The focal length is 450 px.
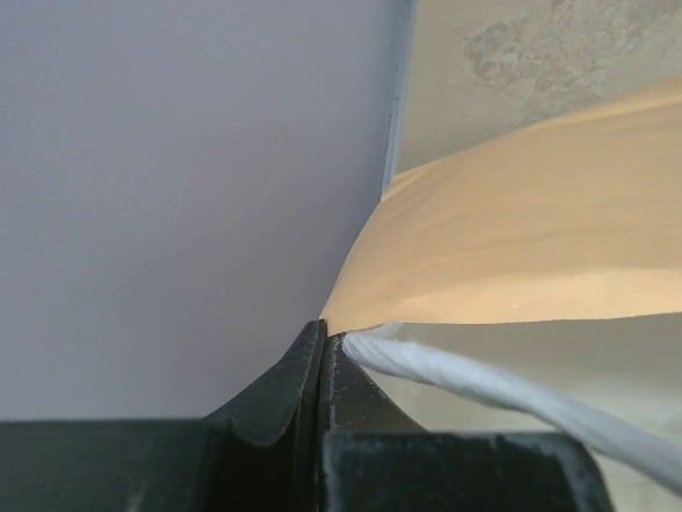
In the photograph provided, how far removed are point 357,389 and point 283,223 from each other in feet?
1.09

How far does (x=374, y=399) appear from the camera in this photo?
8.2 centimetres

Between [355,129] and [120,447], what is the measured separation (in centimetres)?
51.6

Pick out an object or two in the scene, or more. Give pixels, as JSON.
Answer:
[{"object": "white cord handle", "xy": [529, 402]}]

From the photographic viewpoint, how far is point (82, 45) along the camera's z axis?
0.771 feet

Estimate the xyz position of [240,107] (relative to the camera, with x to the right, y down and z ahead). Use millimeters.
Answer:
(-77, -114, 348)

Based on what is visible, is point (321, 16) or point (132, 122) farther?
point (321, 16)

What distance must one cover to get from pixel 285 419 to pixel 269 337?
1.115ft

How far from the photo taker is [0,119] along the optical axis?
0.21 metres

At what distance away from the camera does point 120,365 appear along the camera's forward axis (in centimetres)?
27.1

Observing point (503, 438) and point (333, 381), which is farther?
point (333, 381)

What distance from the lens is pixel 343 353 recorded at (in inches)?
4.30

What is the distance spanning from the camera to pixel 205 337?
13.13 inches

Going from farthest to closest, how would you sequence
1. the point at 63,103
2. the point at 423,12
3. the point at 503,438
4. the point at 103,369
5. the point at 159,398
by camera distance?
the point at 423,12 → the point at 159,398 → the point at 103,369 → the point at 63,103 → the point at 503,438

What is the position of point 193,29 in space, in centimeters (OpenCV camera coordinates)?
(-9.8, -15.0, 29.9)

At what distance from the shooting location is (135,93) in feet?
0.87

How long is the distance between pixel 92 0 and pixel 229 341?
23.8 cm

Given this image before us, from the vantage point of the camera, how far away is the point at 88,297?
250 mm
